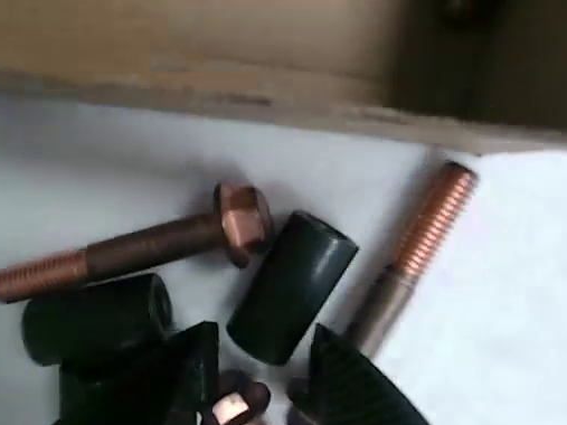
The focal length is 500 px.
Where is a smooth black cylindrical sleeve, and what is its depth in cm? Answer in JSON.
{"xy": [290, 285], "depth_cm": 12.2}
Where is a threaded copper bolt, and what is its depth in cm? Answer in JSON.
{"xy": [237, 411], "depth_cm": 13.1}
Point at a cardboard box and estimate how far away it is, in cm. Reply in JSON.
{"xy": [151, 46], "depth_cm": 12.6}
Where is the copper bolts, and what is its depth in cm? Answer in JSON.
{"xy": [122, 252], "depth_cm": 13.4}
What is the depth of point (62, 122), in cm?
13.0
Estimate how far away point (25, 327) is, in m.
0.135
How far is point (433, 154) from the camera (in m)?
0.126
